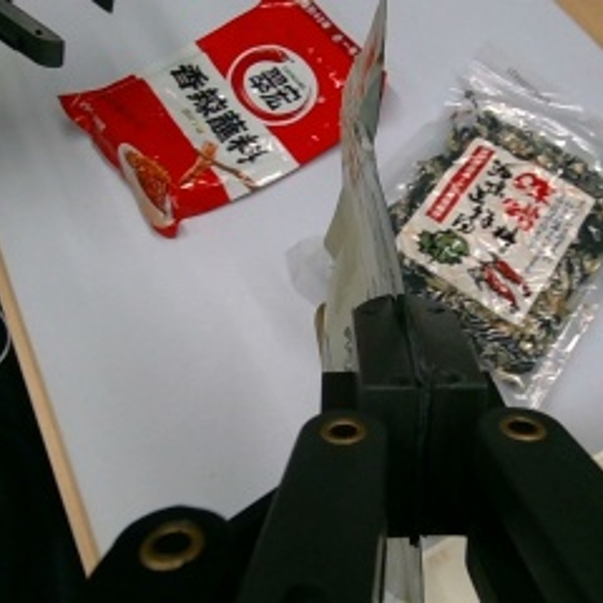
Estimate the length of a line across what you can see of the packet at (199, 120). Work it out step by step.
Actual span ~ 20.8 cm
Opposite edges: (117, 166), (349, 40)
Apparent span = sqrt((349 - 117)**2 + (166 - 40)**2) = 264 px
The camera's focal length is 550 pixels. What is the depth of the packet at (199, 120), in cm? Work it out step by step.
Depth = focal length * actual span / apparent span = 550 * 20.8 / 264 = 43.3 cm
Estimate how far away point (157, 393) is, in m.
0.344
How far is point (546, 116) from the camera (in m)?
0.419
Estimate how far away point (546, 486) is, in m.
0.062
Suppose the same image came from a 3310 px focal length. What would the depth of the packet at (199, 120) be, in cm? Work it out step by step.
Depth = focal length * actual span / apparent span = 3310 * 20.8 / 264 = 260.8 cm
